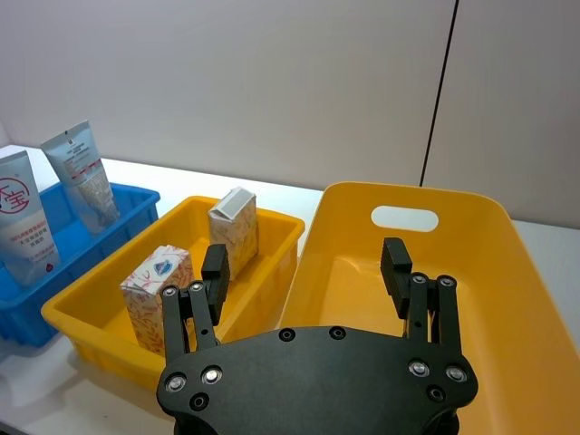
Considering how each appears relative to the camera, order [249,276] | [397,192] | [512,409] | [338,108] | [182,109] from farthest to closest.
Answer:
[182,109] → [338,108] → [249,276] → [397,192] → [512,409]

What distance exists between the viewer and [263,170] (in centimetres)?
68.3

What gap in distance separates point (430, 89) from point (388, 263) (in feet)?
1.384

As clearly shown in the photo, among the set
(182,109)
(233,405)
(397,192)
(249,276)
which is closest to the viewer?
(233,405)

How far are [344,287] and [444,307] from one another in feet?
1.023

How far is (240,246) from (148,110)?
0.413 m

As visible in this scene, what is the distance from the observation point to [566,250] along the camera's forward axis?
1.689 feet

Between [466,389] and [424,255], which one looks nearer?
[466,389]

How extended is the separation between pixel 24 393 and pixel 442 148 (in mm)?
600

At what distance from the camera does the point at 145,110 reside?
694mm

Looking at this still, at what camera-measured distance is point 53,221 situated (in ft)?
1.775

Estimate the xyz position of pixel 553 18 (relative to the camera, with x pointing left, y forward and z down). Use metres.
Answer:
(-0.313, 0.422, -0.237)

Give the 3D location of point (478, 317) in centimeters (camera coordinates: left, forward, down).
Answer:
(-21.2, 40.0, 11.4)

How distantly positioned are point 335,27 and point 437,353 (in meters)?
0.504

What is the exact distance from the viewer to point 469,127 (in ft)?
1.706

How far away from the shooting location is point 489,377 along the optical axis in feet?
1.111

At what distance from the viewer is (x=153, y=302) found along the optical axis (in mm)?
307

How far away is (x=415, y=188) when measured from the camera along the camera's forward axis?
414 mm

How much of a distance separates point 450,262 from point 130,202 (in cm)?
46.1

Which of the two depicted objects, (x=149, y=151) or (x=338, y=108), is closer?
(x=338, y=108)

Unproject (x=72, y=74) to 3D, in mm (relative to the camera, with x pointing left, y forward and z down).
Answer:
(434, 701, -282)

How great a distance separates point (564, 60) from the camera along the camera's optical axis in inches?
17.32
